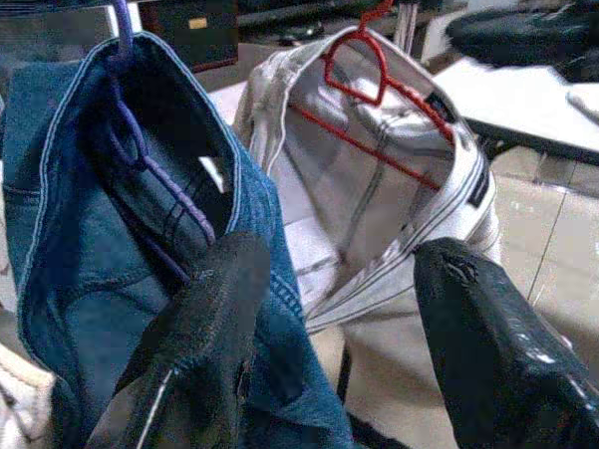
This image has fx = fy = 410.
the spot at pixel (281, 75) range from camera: 38.5 centimetres
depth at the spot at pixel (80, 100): 16.4 centimetres
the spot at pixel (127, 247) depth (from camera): 19.9 centimetres
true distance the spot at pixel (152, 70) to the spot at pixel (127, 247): 8.5 centimetres
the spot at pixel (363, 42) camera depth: 36.9 centimetres
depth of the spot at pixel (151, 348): 6.2 centimetres
